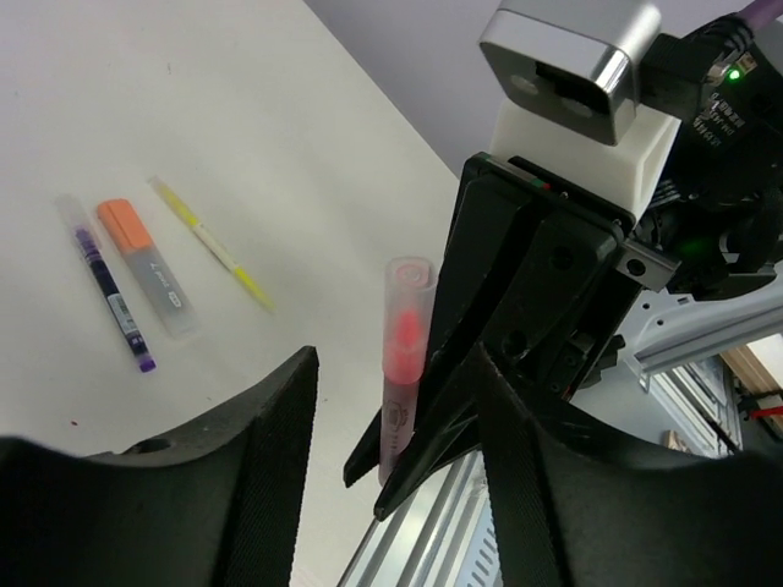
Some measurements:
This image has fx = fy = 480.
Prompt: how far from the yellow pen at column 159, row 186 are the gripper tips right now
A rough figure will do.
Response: about 33 centimeters

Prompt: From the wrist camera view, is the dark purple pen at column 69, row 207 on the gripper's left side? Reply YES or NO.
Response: YES

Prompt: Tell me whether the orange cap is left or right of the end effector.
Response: left

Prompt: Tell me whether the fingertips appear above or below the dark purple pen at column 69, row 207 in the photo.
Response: below

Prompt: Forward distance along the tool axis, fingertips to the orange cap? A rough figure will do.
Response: about 18 centimeters

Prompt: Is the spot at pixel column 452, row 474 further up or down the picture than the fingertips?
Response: down

